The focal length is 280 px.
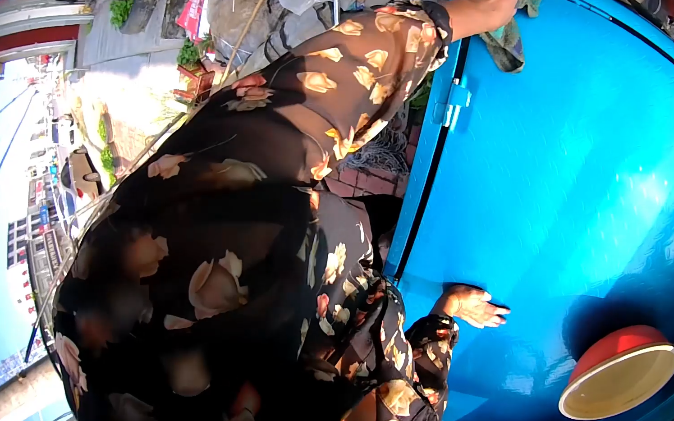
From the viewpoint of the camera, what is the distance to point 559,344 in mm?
496

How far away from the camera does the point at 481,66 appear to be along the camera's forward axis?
0.373 m

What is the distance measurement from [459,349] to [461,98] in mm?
675

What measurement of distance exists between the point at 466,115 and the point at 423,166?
14.1 centimetres

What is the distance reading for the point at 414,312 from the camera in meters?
0.696

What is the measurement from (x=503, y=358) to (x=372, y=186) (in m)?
0.942

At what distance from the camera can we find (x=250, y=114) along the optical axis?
148 mm

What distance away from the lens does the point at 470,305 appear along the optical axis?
0.564 meters

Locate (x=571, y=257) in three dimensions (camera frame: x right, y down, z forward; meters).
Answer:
(0.475, 0.103, 0.412)

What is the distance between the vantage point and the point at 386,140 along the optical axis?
3.729 feet

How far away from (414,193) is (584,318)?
54.6cm

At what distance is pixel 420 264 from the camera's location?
2.084ft

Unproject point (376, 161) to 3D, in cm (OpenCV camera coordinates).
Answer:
(17.2, -21.4, 120.5)

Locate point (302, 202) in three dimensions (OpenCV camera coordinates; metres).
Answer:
(-0.017, -0.004, 0.137)

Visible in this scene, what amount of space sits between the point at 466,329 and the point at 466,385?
33.6 centimetres

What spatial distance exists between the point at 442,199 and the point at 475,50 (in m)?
0.296

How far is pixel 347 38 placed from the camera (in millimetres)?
212

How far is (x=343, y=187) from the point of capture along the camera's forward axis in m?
1.440
